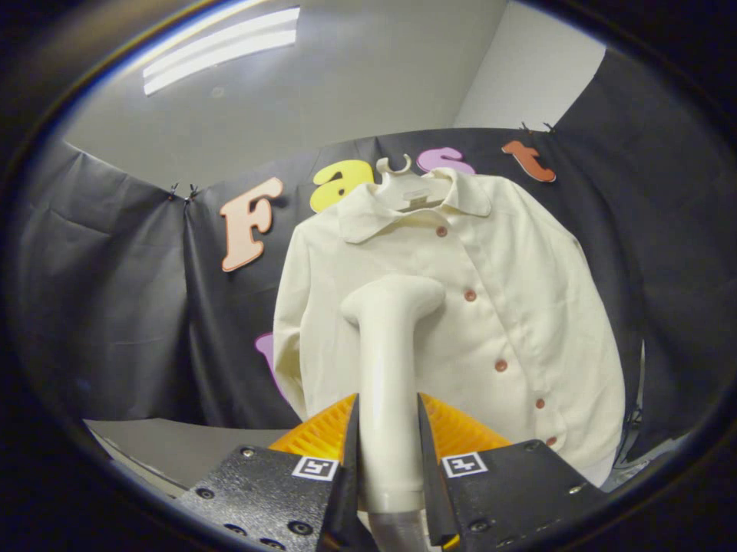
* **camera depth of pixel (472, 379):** 23.4 centimetres
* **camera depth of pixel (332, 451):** 7.6 centimetres
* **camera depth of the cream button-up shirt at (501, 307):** 26.9 centimetres
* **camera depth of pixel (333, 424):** 10.1 centimetres
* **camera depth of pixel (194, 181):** 183.4 centimetres
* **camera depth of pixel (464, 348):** 25.2 centimetres
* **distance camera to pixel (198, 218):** 82.7 centimetres
